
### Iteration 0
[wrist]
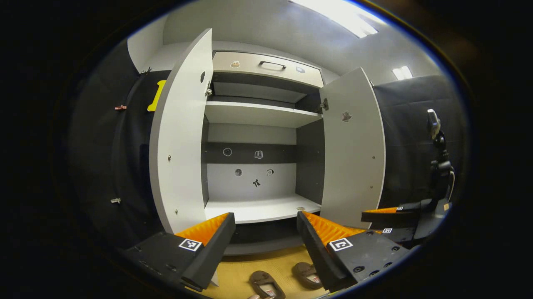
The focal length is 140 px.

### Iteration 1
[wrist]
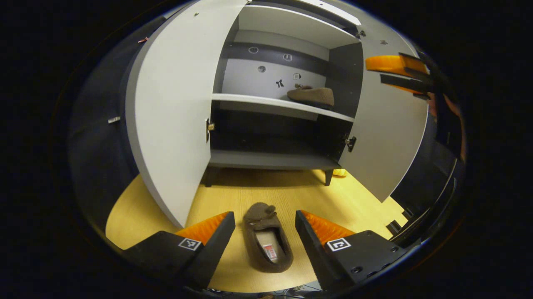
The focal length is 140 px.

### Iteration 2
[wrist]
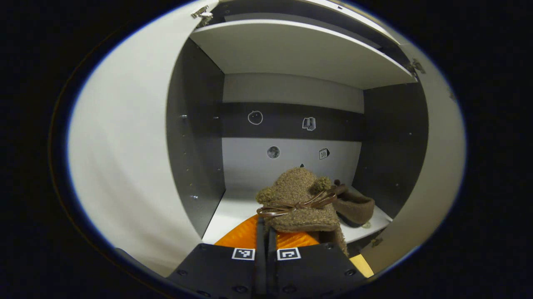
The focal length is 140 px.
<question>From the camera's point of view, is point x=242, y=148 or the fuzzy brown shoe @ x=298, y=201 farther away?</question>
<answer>point x=242, y=148</answer>
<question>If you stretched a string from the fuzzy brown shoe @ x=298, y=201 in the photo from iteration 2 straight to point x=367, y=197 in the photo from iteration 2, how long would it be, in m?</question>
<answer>0.251 meters</answer>
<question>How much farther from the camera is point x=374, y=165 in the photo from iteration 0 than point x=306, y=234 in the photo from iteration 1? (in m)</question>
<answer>0.177 meters</answer>
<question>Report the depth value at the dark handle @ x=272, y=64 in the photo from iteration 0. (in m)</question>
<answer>0.467 meters</answer>
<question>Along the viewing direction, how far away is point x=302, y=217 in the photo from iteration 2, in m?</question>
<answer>0.098 meters</answer>
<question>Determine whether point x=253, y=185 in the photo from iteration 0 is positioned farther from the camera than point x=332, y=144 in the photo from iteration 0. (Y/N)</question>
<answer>Y</answer>
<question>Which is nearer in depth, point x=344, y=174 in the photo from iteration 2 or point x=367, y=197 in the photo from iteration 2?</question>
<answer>point x=367, y=197 in the photo from iteration 2</answer>
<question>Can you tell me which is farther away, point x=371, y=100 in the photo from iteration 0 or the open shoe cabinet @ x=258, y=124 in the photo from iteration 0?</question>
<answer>the open shoe cabinet @ x=258, y=124 in the photo from iteration 0</answer>
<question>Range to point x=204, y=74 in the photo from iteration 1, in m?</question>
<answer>0.194 meters</answer>
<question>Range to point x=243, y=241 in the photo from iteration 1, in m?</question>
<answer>0.242 meters</answer>
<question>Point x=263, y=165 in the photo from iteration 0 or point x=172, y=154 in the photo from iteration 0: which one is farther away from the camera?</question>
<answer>point x=263, y=165 in the photo from iteration 0</answer>
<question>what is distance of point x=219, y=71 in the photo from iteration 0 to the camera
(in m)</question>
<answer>0.419 meters</answer>
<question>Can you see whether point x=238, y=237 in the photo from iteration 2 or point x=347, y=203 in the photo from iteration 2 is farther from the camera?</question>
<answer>point x=347, y=203 in the photo from iteration 2</answer>
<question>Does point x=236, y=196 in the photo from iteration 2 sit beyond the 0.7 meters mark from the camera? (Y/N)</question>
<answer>N</answer>
